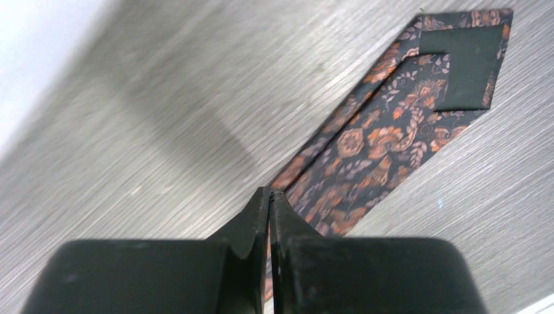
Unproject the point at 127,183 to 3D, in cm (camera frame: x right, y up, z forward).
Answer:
(-9.1, -1.4, 17.4)

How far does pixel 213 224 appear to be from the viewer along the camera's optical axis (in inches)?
7.62

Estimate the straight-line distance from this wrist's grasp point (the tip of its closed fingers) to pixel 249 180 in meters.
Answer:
0.036

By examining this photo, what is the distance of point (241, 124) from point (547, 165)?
0.228 m

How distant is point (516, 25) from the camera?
0.535 feet

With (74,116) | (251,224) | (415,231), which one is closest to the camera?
(251,224)

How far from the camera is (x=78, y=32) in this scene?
138mm

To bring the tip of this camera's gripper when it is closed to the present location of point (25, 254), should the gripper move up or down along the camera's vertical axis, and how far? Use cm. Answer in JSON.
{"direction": "down", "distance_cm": 4.4}

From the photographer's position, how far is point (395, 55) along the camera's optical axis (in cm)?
16.2

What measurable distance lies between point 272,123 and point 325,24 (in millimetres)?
61

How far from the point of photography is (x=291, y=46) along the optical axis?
0.153 m

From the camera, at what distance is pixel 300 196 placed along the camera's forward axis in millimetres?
191

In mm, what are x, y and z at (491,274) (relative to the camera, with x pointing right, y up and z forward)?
(196, -102, 251)

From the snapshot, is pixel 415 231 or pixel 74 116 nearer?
pixel 74 116

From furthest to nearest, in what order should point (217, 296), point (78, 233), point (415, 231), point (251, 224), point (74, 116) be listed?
1. point (415, 231)
2. point (78, 233)
3. point (74, 116)
4. point (251, 224)
5. point (217, 296)

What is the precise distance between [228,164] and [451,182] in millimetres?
160

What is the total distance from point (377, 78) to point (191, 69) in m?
0.107

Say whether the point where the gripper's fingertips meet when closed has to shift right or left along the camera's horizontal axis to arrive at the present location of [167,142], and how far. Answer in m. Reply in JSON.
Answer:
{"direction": "left", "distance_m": 0.059}

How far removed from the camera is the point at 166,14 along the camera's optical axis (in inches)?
5.50

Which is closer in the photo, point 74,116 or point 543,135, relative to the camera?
point 74,116

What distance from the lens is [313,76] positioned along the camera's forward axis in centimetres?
16.1

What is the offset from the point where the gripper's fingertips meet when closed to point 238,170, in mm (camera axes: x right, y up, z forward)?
(-19, 12, 30)

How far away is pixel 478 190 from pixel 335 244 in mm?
230

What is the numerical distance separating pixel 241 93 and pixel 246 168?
0.047 meters

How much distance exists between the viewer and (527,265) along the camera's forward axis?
252 mm

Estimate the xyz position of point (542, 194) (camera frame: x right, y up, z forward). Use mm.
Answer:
(211, -27, 219)
